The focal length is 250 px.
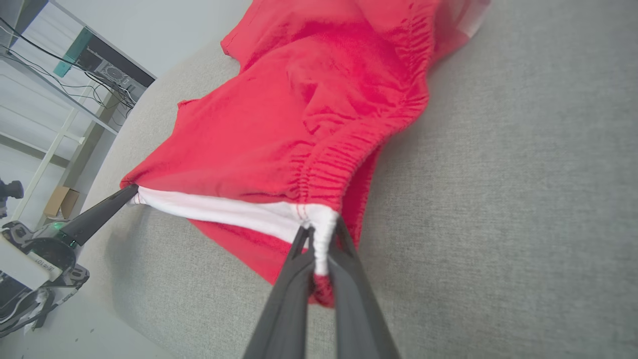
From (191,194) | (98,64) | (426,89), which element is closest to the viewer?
(426,89)

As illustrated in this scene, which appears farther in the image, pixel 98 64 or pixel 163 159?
pixel 98 64

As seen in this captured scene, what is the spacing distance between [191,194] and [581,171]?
23.8 centimetres

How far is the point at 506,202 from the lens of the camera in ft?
0.343

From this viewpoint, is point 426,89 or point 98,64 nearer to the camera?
point 426,89

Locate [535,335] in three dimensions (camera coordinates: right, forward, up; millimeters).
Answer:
(81, 86, -59)

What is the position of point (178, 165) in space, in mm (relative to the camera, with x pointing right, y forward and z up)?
(-139, 242, 12)

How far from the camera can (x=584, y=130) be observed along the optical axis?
10.0 cm

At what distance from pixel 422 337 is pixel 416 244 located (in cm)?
3.9

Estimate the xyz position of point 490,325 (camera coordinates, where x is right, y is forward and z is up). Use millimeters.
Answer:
(69, 94, -59)

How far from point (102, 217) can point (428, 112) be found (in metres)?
0.329

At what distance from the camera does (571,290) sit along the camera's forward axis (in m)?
0.085

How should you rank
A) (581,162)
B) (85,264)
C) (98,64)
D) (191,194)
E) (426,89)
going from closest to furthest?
(581,162) < (426,89) < (191,194) < (85,264) < (98,64)

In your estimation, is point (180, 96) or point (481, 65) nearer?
point (481, 65)

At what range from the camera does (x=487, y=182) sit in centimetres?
11.1

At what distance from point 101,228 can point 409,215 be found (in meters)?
0.414

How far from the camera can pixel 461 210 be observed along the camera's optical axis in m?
0.112

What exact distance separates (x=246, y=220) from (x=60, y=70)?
125.5cm

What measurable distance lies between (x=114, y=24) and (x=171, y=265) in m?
0.798

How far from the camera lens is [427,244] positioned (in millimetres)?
115

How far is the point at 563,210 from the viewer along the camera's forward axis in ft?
0.307

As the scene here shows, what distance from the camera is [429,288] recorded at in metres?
0.109

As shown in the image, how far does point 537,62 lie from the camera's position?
4.80 inches
